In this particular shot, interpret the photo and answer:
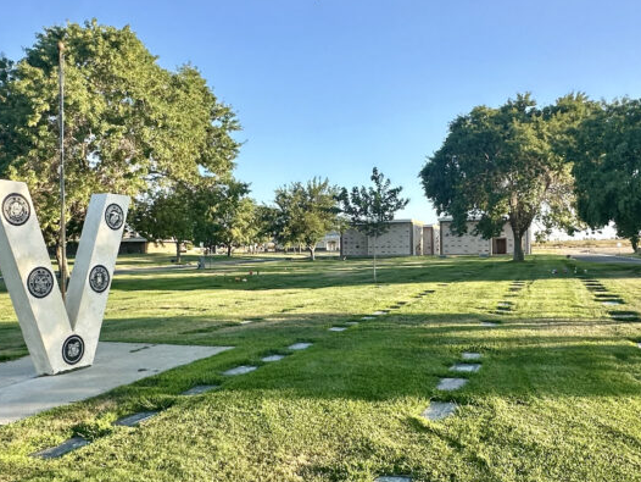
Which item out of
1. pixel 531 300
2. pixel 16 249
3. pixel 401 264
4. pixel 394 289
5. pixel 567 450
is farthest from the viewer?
pixel 401 264

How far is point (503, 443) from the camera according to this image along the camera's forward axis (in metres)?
3.33

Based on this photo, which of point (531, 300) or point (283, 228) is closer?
point (531, 300)

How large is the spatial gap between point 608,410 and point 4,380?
19.8 feet

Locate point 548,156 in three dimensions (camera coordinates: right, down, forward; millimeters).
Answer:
(12000, -4353, 25438)

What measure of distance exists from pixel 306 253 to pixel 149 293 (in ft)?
148

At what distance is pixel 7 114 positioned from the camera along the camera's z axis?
1741 cm

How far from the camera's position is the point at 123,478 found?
117 inches

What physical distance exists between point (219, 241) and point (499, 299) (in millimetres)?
24331

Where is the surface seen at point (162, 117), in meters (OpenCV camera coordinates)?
(-5.76, -4.49, 18.60)

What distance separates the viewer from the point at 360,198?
4574cm

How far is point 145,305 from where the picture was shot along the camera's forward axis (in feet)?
41.8

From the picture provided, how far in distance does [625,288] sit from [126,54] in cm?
1875

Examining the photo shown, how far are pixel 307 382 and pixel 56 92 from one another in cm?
1524

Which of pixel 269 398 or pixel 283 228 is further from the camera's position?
pixel 283 228

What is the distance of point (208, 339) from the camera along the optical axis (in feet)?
25.3

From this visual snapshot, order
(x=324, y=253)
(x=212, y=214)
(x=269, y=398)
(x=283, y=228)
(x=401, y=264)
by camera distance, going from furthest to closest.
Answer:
1. (x=324, y=253)
2. (x=283, y=228)
3. (x=401, y=264)
4. (x=212, y=214)
5. (x=269, y=398)

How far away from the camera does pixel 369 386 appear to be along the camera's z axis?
15.9 ft

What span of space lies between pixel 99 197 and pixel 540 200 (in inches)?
1014

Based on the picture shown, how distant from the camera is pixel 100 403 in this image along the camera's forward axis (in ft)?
15.1

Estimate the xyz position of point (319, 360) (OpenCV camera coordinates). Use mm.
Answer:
(6, 1474, 6036)

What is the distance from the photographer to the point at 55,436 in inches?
150
